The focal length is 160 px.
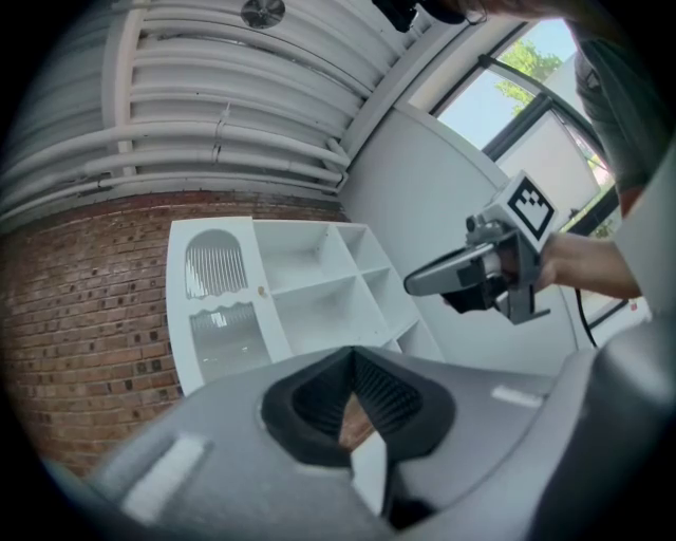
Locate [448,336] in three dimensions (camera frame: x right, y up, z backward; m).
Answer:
(0.682, -0.455, -0.884)

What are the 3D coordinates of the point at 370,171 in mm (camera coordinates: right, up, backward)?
(237, 865, -1304)

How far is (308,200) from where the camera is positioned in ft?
4.609

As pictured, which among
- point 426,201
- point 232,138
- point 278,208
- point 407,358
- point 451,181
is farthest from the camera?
point 278,208

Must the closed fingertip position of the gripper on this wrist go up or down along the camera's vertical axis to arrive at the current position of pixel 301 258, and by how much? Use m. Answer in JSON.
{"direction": "up", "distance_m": 0.107}

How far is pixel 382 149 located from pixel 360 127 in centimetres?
30.2

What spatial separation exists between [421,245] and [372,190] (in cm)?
66.1

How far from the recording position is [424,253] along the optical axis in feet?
3.434

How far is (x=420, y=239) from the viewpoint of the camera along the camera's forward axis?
105.3 cm

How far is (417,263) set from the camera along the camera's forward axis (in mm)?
1092

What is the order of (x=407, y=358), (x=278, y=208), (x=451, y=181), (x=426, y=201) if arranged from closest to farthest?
1. (x=407, y=358)
2. (x=451, y=181)
3. (x=426, y=201)
4. (x=278, y=208)

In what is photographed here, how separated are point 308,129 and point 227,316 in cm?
157.1

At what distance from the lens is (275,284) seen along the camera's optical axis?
0.758 m

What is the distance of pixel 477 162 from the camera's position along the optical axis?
27.10 inches

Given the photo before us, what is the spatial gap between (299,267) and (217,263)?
1.574ft

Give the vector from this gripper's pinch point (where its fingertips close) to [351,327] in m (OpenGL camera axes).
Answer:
(0.031, -0.265, -0.703)

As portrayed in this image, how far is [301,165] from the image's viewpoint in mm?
1056

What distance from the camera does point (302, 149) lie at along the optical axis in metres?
0.937

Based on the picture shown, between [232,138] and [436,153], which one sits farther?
[436,153]

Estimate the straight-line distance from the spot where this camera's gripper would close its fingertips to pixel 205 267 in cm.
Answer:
53.5

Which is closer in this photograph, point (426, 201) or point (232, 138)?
point (232, 138)

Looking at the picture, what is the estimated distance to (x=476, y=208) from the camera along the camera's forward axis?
757 millimetres

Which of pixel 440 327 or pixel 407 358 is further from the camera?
pixel 440 327

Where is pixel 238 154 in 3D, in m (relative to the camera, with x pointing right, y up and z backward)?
(-0.672, 0.716, -0.776)

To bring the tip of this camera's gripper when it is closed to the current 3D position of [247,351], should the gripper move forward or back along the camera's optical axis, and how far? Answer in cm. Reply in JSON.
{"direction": "forward", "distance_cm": 26.1}

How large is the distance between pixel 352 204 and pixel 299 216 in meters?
0.575

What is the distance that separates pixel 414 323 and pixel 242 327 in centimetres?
84.9
